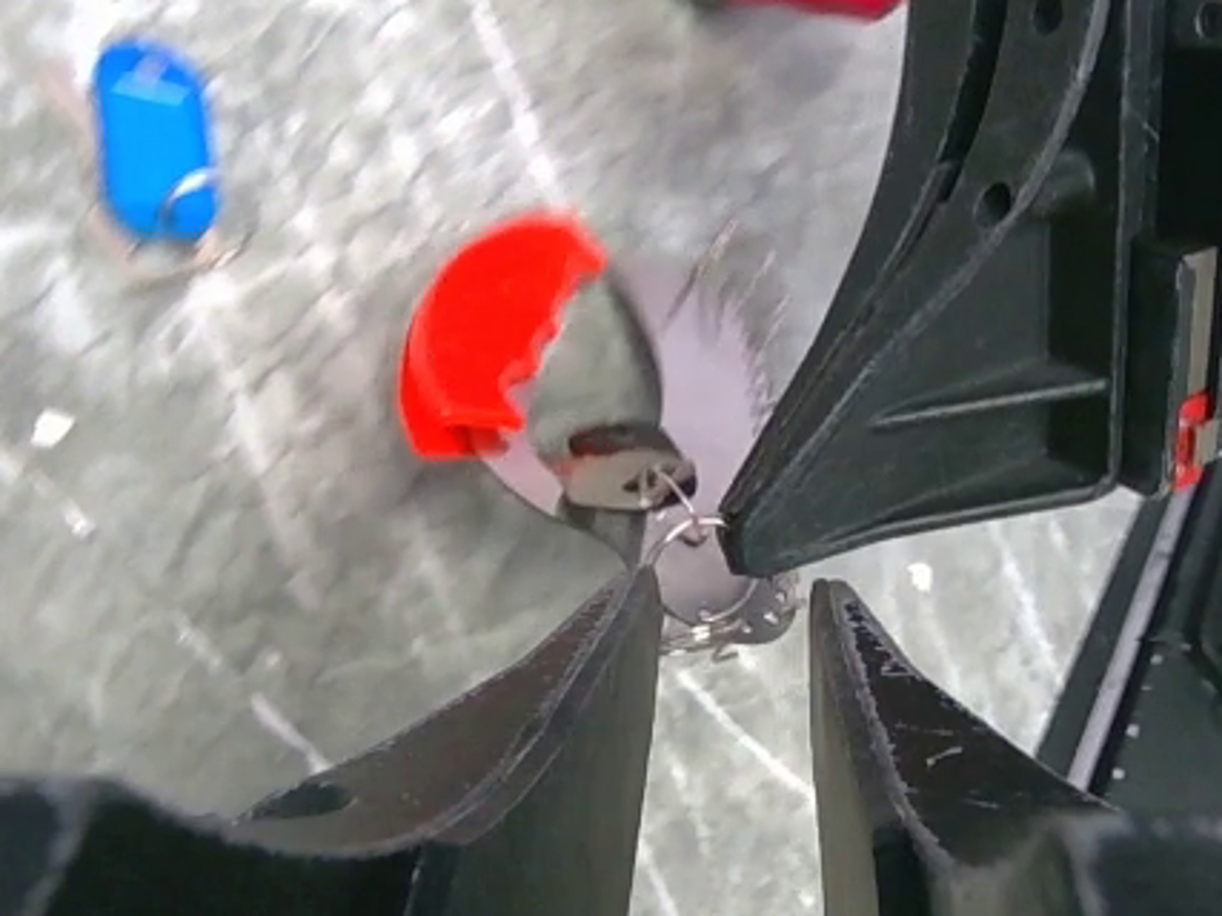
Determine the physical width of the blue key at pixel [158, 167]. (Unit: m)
0.022 m

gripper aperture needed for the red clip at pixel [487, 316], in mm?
27 mm

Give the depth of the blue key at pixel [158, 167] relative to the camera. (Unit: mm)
238 mm

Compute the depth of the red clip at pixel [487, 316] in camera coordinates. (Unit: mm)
234 mm

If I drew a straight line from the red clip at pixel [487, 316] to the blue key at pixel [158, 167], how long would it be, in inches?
3.1 in

